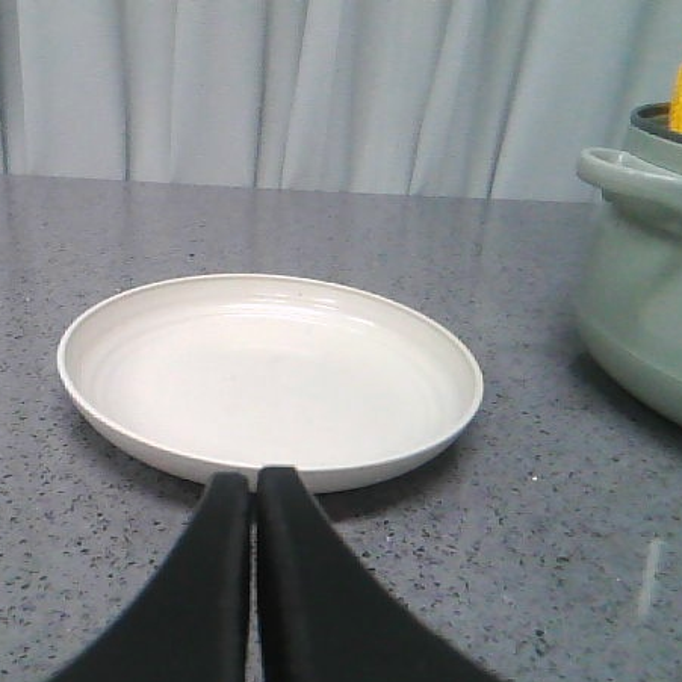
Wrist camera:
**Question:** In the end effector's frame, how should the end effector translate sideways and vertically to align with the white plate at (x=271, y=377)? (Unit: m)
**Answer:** 0.015 m to the right, 0.088 m down.

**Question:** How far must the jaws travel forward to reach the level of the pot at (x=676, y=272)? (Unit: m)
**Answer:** 0.209 m.

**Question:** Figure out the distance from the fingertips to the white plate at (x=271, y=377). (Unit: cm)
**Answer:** 25.6 cm.

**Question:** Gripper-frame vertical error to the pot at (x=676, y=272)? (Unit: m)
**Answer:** 0.025 m down.

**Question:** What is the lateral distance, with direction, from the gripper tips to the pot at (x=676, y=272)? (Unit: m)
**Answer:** 0.189 m to the right.

